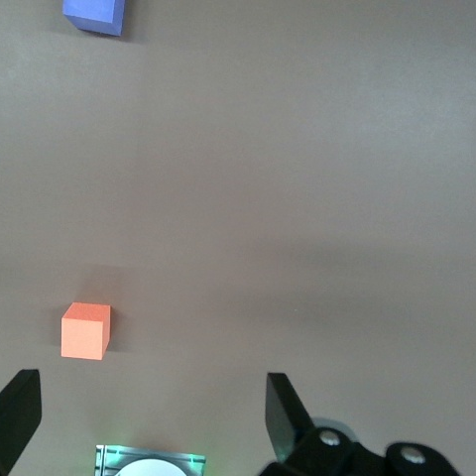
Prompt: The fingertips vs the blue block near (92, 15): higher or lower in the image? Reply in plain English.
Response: The fingertips are lower in the image.

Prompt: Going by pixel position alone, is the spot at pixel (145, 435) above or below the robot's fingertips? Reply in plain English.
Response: The spot at pixel (145, 435) appears below the robot's fingertips in the photo.

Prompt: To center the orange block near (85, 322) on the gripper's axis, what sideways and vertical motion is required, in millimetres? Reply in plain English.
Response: The sideways and vertical offset from the gripper's axis to the orange block near (85, 322) is 125 millimetres left and 105 millimetres down.

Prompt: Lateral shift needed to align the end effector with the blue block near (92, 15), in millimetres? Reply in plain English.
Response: The arm's lateral step to align the jaws with the blue block near (92, 15) is 91 millimetres left.

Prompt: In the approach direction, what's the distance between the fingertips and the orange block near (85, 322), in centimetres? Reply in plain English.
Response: The fingertips would come level with the orange block near (85, 322) after a forward move of 38.2 centimetres.

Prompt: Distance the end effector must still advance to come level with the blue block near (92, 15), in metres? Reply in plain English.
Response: Measured along the approach axis, the fingertips are short of the blue block near (92, 15) by 0.319 metres.

